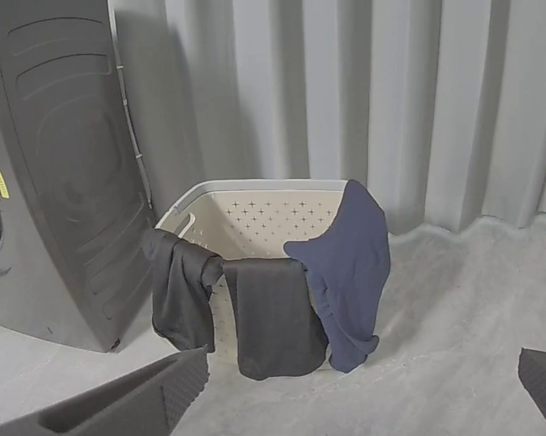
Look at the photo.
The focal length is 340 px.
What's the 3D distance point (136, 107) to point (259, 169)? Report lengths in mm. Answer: 432 mm
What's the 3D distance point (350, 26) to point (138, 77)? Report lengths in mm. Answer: 637 mm
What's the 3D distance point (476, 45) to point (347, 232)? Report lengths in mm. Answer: 687 mm
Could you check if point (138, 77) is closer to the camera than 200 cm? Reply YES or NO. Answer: YES
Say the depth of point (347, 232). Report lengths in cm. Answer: 52.9 cm
